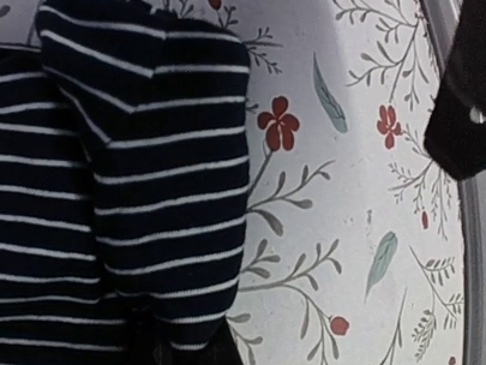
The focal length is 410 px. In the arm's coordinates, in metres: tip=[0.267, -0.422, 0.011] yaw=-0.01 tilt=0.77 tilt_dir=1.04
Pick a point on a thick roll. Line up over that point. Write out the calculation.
Thick roll: at (151, 155)
Where the gripper would land: (165, 319)
Error right in the picture ≈ -0.014 m
Error up in the picture ≈ 0.043 m
Picture right, in the arm's axes = (cos(yaw), sin(yaw)) = (cos(-0.01), sin(-0.01)) = (1.000, -0.010)
Picture up, in the arm's axes = (-sin(yaw), cos(yaw)) = (0.010, 1.000)
Move = error right × picture right + error up × picture up = -0.014 × (1.000, -0.010) + 0.043 × (0.010, 1.000) = (-0.014, 0.043) m
Goal = tip + move = (0.267, -0.422) + (-0.014, 0.043) = (0.253, -0.379) m
Distance to move = √((-0.014)² + 0.043²) = 0.045 m
Lined up already (within 0.02 m)? 0.045 ≥ 0.02, so no
